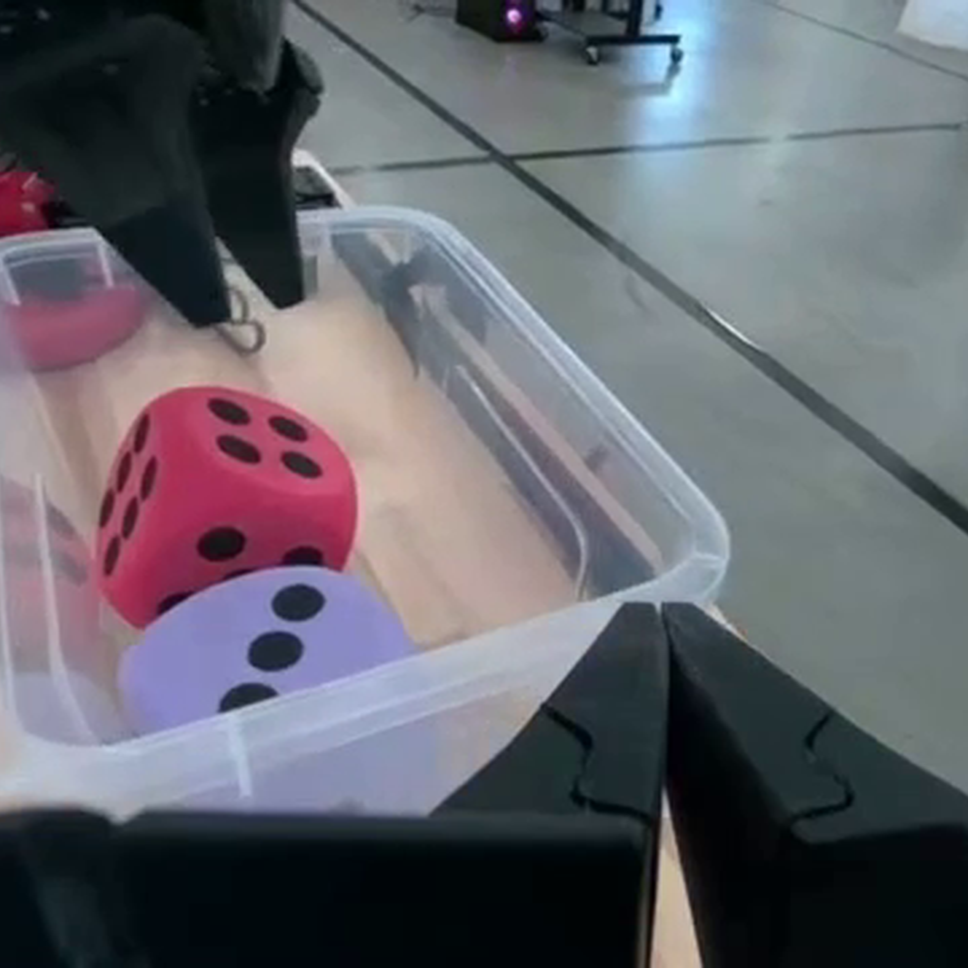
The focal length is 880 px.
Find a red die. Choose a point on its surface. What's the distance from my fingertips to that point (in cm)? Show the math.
Where the fingertips would meet: at (663, 636), depth ~ 10.9 cm
Red die: at (232, 501), depth ~ 31.8 cm
Ahead = object depth - fingertip depth = 31.8 - 10.9 = 20.9 cm
Right of the fingertips ~ -13.6 cm
Down from the fingertips ~ -1.3 cm
Total distance = sqrt(ahead**2 + right**2 + down**2) = sqrt(20.9**2 + (-13.6)**2 + (-1.3)**2) = 25.0 cm
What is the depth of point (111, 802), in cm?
16.6
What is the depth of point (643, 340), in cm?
236.9
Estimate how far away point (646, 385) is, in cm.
219.1
